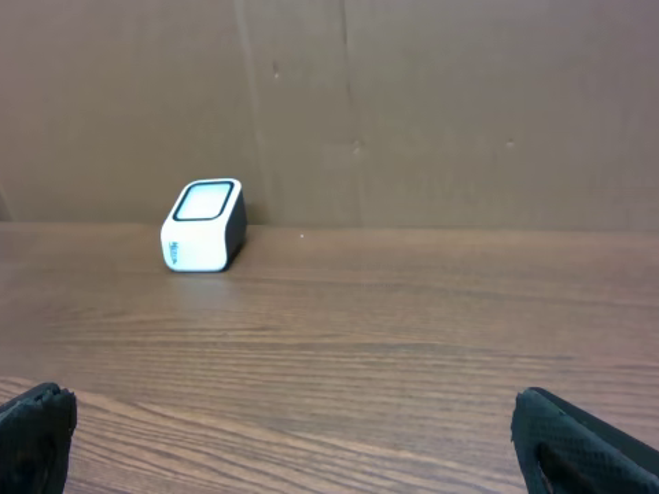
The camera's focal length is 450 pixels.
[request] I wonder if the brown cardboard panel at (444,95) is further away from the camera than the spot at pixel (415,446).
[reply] yes
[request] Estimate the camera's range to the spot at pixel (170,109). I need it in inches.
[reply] about 26.5 in
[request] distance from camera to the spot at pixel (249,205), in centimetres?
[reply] about 70.3 cm
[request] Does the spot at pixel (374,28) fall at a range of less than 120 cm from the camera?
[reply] yes
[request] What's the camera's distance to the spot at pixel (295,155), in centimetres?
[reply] about 64.2 cm
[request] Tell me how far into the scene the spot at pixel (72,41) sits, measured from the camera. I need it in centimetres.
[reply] about 68.0 cm
